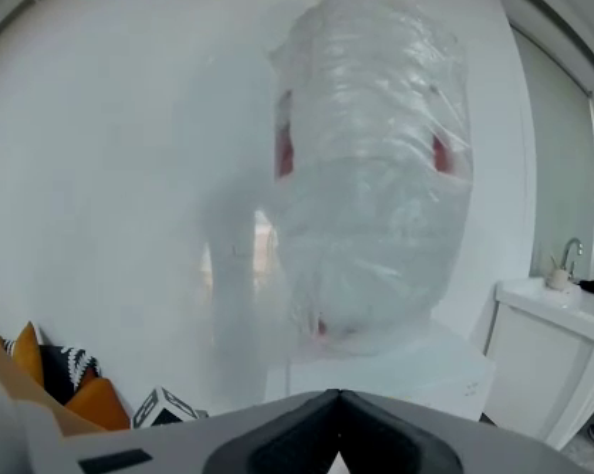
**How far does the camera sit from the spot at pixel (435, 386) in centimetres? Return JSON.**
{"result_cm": 15.4}

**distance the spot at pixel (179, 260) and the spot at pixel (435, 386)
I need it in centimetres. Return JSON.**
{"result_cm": 66.2}

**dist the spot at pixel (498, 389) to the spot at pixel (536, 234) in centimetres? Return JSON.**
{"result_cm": 71.3}

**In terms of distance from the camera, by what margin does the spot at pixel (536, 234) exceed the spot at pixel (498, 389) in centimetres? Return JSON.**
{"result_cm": 15.0}

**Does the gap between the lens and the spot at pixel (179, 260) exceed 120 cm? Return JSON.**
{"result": false}

